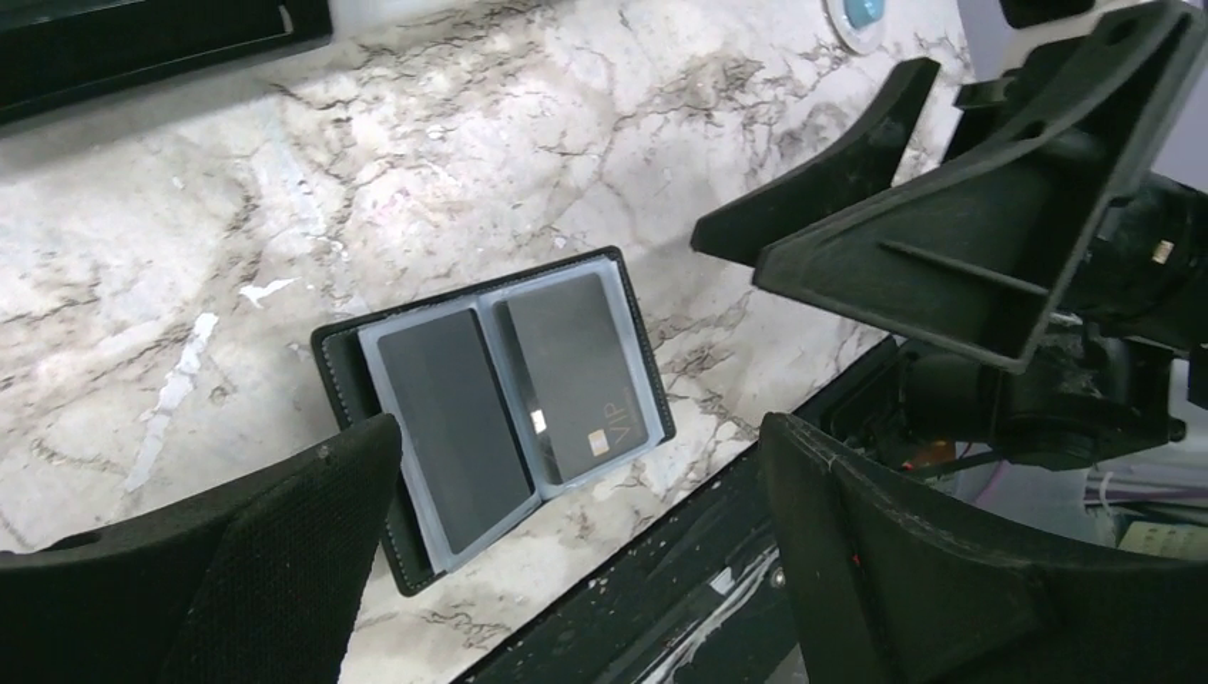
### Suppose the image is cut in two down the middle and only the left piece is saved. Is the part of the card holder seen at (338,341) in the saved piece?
yes

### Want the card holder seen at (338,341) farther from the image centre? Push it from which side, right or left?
right

